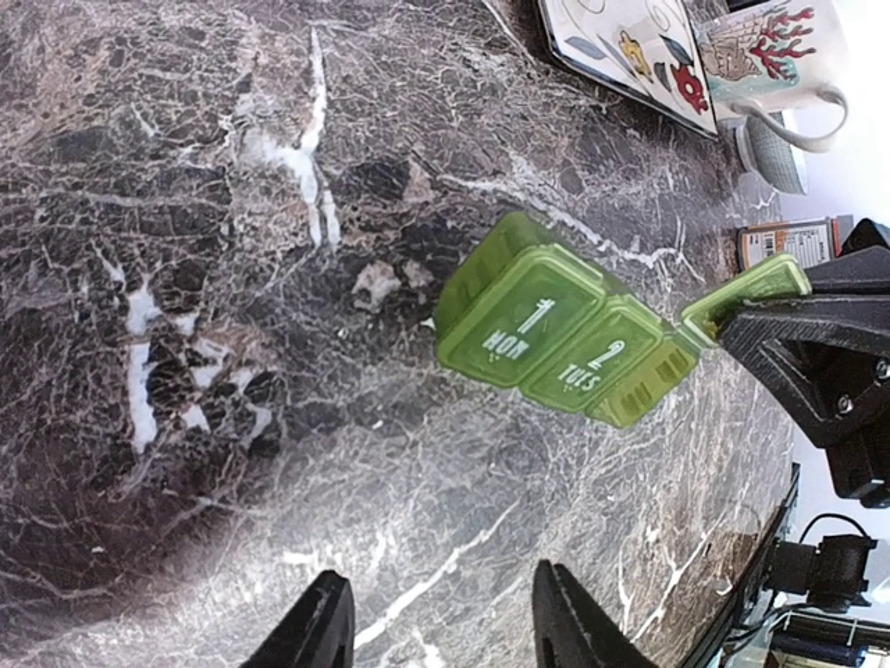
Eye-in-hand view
Is it necessary for the flowered mug at (773, 56) to move right to become aligned with the motionless gripper? (yes/no) No.
Tell me: which way should the gripper move sideways to avoid the flowered square plate at (632, 45), left or right? Left.
Quick question: up or down in the image to get the gripper away from the flowered mug at (773, 56)? Down.
